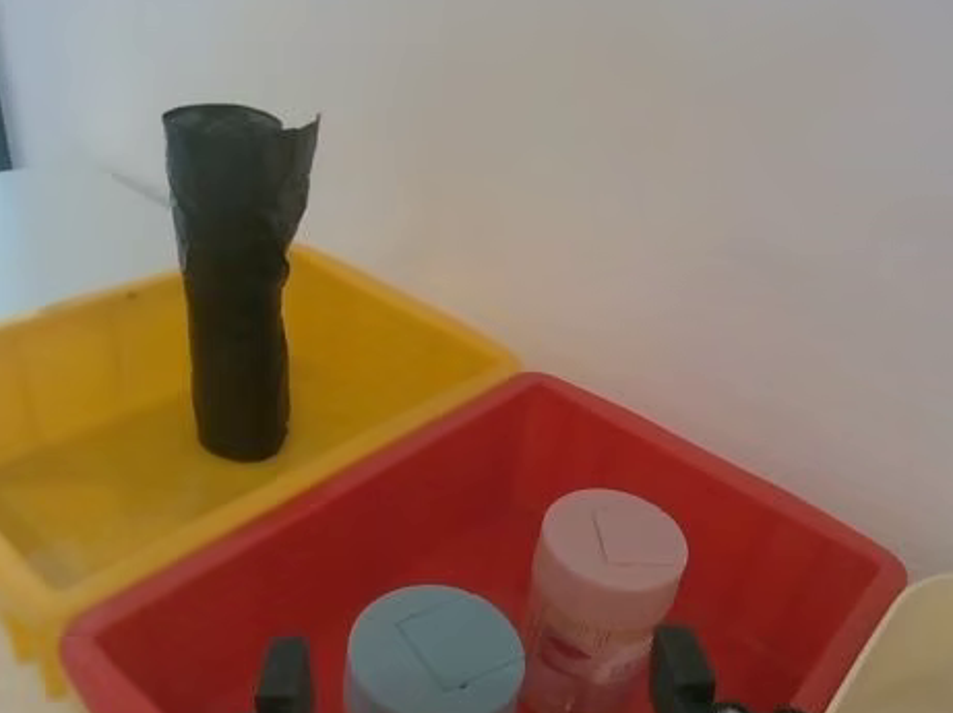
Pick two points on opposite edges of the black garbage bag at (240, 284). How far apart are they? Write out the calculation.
Real size ≈ 16.3 cm
Edges: (240, 106), (240, 459)
Apparent size = 459 - 106 = 353 px
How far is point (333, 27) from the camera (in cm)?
46.0
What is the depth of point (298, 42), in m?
0.481
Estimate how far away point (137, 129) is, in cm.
64.6
